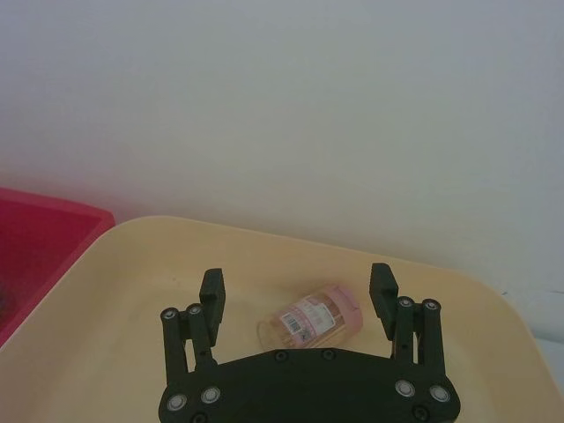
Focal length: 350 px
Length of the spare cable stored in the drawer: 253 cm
**Question:** Using depth, how far is the cream tray near (132,264) from the spot at (350,200)? (Unit: cm) Round it. Number only.
**Answer:** 21

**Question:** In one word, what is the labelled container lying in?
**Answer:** Tray

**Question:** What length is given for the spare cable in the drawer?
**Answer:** The spare cable is listed as 253 cm long.

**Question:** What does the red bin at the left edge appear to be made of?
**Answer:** Plastic, by the look of it

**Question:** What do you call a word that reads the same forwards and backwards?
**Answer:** A palindrome

**Question:** Of the two, the spot at (207,129) and the spot at (18,351), which one is farther back?
**Answer:** spot at (207,129)

**Question:** What is the distance between the spot at (207,129) and the spot at (48,162), measured point to point? (Unit: cm) Round it. Number only.
**Answer:** 19

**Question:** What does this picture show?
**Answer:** A black two-fingered gripper is held over a cream tray containing a clear container with a pink lid and a white label, with part of a red bin to the left.

